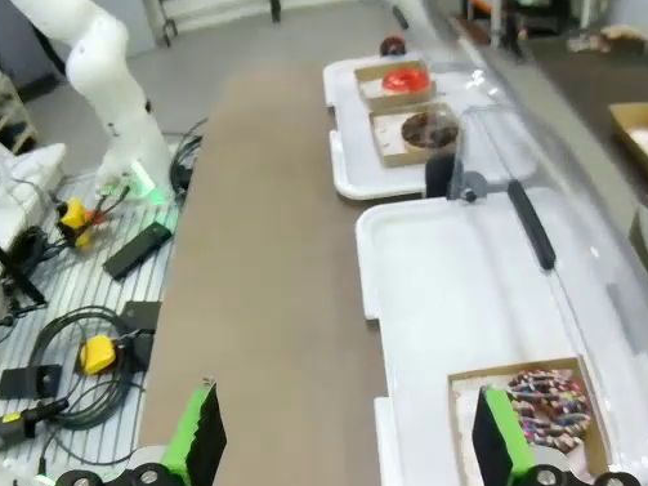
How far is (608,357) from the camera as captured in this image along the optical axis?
0.265 metres

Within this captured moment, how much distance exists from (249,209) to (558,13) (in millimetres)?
2944

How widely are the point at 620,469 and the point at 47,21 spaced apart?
99.0 cm

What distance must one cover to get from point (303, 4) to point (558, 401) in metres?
4.265

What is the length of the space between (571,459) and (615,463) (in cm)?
16.7

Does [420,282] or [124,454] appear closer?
[420,282]

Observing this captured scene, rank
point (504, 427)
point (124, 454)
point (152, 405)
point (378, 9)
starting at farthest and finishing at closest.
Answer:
point (378, 9) > point (124, 454) > point (152, 405) > point (504, 427)

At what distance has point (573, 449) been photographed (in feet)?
1.203

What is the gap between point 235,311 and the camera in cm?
57.6

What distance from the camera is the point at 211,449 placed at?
0.123 meters

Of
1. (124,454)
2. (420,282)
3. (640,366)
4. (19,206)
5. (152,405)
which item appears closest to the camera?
(640,366)

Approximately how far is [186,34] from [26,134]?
1.764 metres

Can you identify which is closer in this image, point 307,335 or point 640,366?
point 640,366

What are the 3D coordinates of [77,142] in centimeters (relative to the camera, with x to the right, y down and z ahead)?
(-171.6, -72.9, 295.4)

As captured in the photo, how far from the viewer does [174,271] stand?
0.640 m

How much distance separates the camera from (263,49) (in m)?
3.350

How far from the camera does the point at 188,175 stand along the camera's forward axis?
3.282ft

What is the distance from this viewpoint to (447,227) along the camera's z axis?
23.84 inches

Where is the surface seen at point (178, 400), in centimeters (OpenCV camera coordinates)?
(-16.7, 17.7, 49.9)

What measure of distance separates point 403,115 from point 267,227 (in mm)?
321

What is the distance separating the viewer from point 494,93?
0.502 metres

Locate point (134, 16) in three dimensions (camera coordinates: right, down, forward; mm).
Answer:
(-1624, -1990, 3544)

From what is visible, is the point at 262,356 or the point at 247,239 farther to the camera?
the point at 247,239
